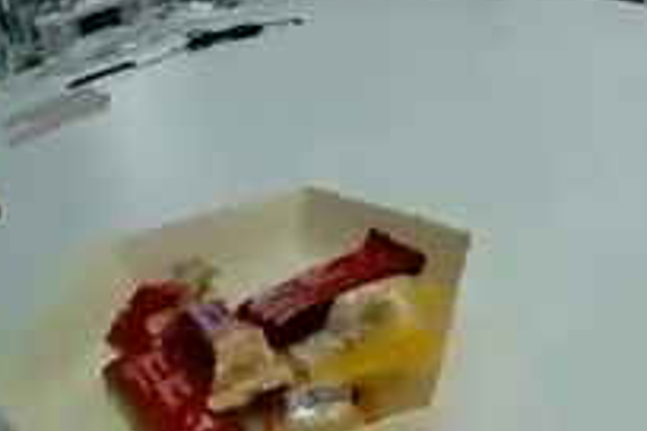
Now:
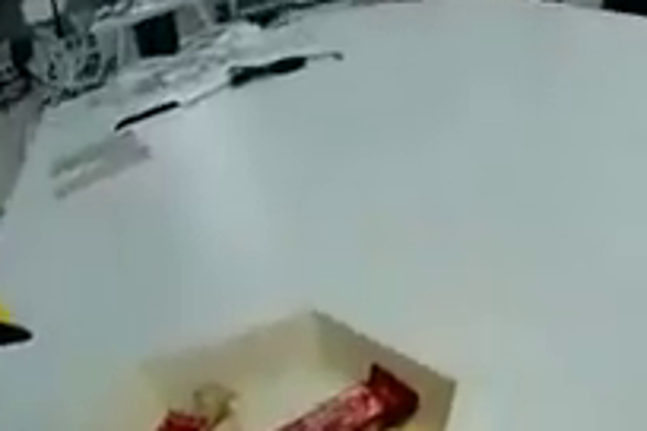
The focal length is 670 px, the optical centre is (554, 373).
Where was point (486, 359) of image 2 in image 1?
[485, 239]
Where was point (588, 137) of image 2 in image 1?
[560, 80]
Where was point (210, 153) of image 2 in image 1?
[169, 105]
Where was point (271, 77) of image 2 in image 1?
[229, 41]
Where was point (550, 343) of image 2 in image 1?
[549, 228]
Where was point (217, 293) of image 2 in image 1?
[189, 200]
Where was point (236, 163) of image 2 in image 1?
[201, 105]
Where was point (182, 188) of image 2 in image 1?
[139, 135]
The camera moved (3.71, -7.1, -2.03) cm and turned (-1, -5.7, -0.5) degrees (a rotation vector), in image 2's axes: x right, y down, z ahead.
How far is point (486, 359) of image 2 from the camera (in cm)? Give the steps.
In image 1: (485, 239)
Lens distortion: small
With the camera's turn undone = (485, 239) rotated by (1, 5.7, 0.5) degrees = (553, 227)
Shift in y = 227 − 359 = -132 px
Pixels from centre = 227 − 373 = -146 px
Depth = (focal length × move down − pixels from centre × move ahead) ÷ shift = (670 × (-7.1) − (-146) × (-2.03)) ÷ (-132) = (-4757 − 296.38) ÷ (-132) = -5053.38 ÷ (-132) = 38.3 cm
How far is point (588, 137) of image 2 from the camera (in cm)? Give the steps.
In image 1: (560, 80)
Lens distortion: too large to triangulate
Depth ≈ 65.0 cm
